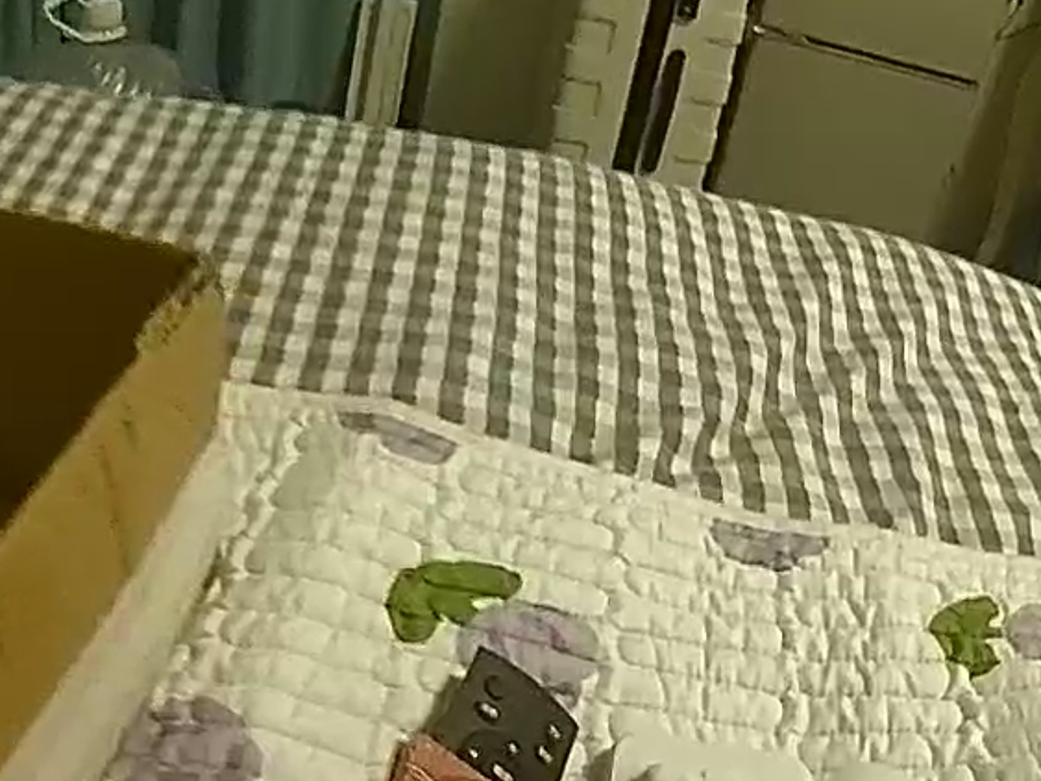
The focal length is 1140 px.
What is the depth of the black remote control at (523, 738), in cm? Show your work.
True span: about 4.3 cm
Opposite edges: (450, 685), (565, 769)
Span in pixels = sqrt((565 - 450)^2 + (769 - 685)^2) = 142 px
Depth = focal length * true span / span in pixels = 1140 * 4.3 / 142 = 34.5 cm
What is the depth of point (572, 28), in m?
1.704
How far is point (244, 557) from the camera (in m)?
0.363
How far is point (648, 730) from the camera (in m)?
0.357
